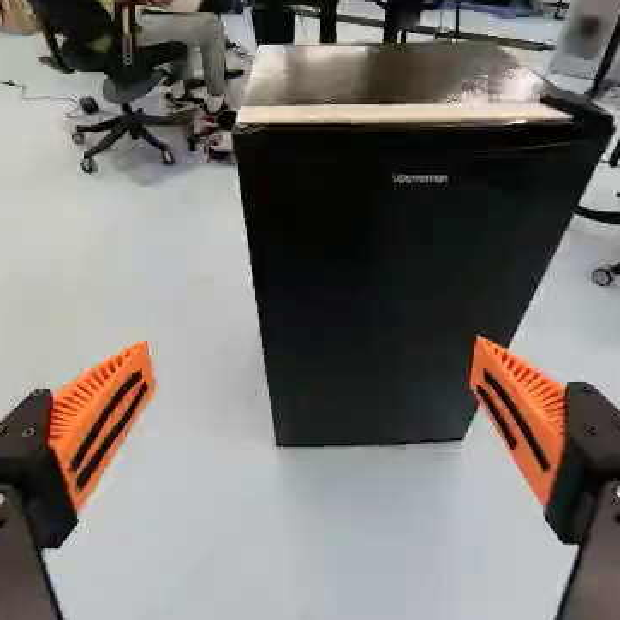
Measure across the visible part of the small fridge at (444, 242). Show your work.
Physical size ≈ 46.1 cm
Edges: (249, 246), (561, 241)
Apparent size = √((561 - 249)² + (246 - 241)²) = 312 px
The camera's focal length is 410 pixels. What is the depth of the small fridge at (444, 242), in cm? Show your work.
Distance = focal length × physical size / apparent size = 410 × 46.1 / 312 = 60.6 cm
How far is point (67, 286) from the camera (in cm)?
145.2
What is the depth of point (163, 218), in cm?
178.2
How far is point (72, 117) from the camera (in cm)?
278.2
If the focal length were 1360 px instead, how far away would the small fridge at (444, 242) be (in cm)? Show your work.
Distance = focal length × physical size / apparent size = 1360 × 46.1 / 312 = 200.9 cm
